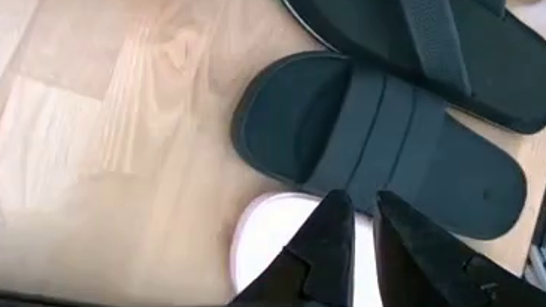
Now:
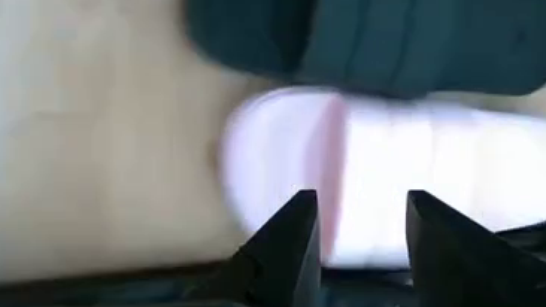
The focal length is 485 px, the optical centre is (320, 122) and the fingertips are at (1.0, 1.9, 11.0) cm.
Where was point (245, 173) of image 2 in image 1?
[251, 251]
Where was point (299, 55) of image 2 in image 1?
[311, 170]
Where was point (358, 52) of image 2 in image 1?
[355, 175]
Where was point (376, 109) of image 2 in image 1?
[361, 223]
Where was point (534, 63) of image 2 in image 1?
[497, 215]
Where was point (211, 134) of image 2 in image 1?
[229, 218]
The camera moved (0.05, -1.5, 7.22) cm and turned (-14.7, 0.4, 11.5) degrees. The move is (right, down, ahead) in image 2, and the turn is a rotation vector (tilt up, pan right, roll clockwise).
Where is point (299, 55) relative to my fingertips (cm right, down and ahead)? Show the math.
Same point in image 1: (311, 170)
Lens distortion: small
Without the rotation = (311, 170) rotated by (14.7, -0.4, -11.5) degrees = (305, 47)
Parallax in y = 47 - 55 = -8 px, too small to triangulate
Estimated depth ≈ 23.6 cm
Right of the camera = (x - centre x) * depth / focal length = (299 - 320) * 23.6 / 485 = -1.0 cm
Down from the camera = (y - centre y) * depth / focal length = (55 - 122) * 23.6 / 485 = -3.3 cm
Offset = (right, down, depth) - fingertips = (-1.0, -3.3, 23.6) - (1.0, 1.9, 11.0) = (-2.0, -5.2, 12.6) cm
Between the fingers? no
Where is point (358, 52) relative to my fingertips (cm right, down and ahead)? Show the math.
Same point in image 1: (355, 175)
Lens distortion: small
Without the rotation = (355, 175) rotated by (14.7, -0.4, -11.5) degrees = (349, 43)
Parallax in x = 349 - 358 = -9 px, too small to triangulate
Estimated depth ≈ 22.3 cm
Right of the camera = (x - centre x) * depth / focal length = (358 - 320) * 22.3 / 485 = 1.7 cm
Down from the camera = (y - centre y) * depth / focal length = (52 - 122) * 22.3 / 485 = -3.2 cm
Offset = (right, down, depth) - fingertips = (1.7, -3.2, 22.3) - (1.0, 1.9, 11.0) = (0.7, -5.1, 11.3) cm
Between the fingers? no
